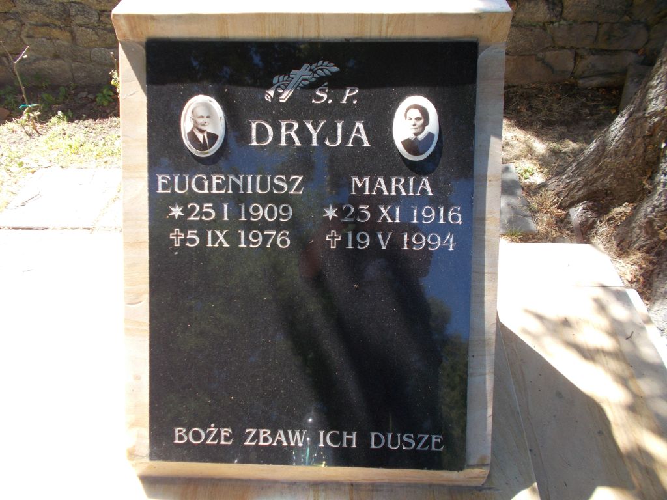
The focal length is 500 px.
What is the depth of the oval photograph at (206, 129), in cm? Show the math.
Opposite edges: (202, 94), (202, 157)
Real size ≈ 11.7 cm
Apparent size = 157 − 94 = 63 px
Depth = focal length × real size ÷ apparent size = 500 × 11.7 ÷ 63 = 92.9 cm
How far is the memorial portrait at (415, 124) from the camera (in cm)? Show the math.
Opposite edges: (415, 95), (415, 161)
Real size ≈ 12.1 cm
Apparent size = 161 − 95 = 66 px
Depth = focal length × real size ÷ apparent size = 500 × 12.1 ÷ 66 = 91.7 cm
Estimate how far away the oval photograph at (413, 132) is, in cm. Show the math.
Opposite edges: (415, 95), (415, 161)
Real size ≈ 12.1 cm
Apparent size = 161 − 95 = 66 px
Depth = focal length × real size ÷ apparent size = 500 × 12.1 ÷ 66 = 91.7 cm
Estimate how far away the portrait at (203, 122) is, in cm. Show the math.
Opposite edges: (203, 94), (203, 157)
Real size ≈ 11.6 cm
Apparent size = 157 − 94 = 63 px
Depth = focal length × real size ÷ apparent size = 500 × 11.6 ÷ 63 = 92.1 cm
